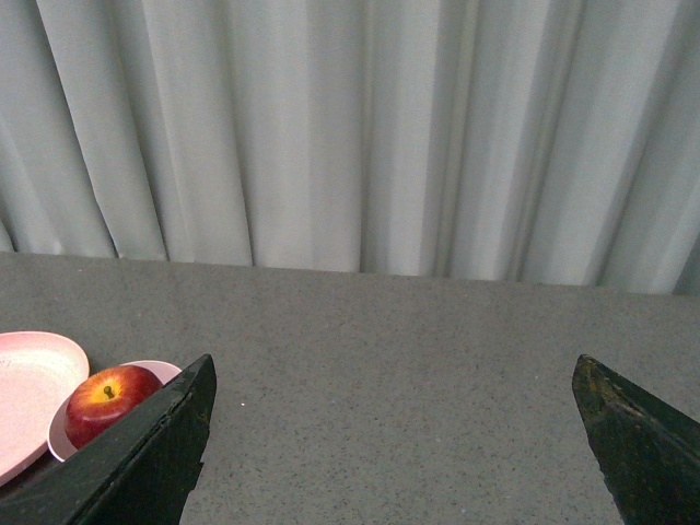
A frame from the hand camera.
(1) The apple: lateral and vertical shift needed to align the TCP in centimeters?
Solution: 20.7 cm to the left, 20.0 cm down.
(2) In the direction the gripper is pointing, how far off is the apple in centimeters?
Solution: 18.2 cm.
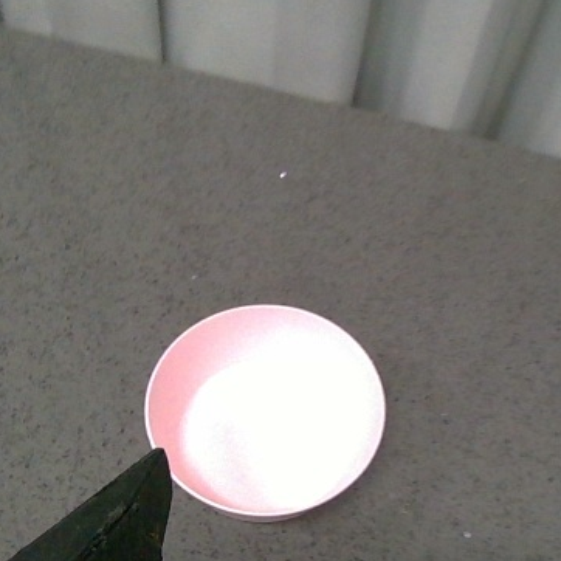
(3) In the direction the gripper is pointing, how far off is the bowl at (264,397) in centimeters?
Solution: 22.0 cm.
